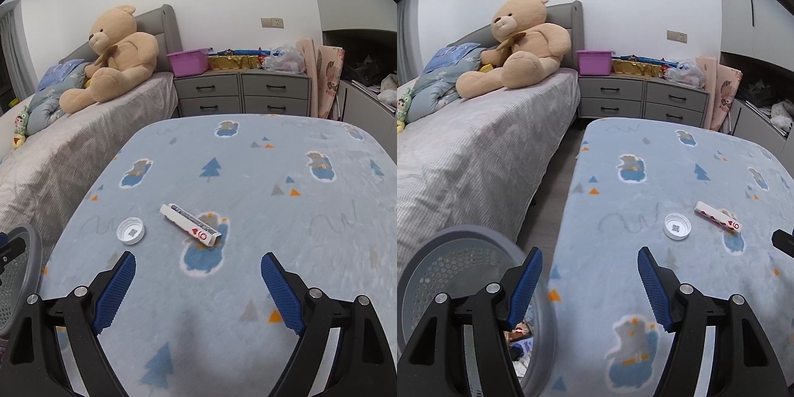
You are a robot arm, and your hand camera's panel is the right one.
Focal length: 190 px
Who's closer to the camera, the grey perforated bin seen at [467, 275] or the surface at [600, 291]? The surface at [600, 291].
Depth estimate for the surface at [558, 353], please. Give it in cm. About 14.0 centimetres.
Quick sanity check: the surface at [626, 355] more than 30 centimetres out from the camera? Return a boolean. False
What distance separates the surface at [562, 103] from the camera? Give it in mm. About 928 millimetres.
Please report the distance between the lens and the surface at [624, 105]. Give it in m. About 1.222 metres.
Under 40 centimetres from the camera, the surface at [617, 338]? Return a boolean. True
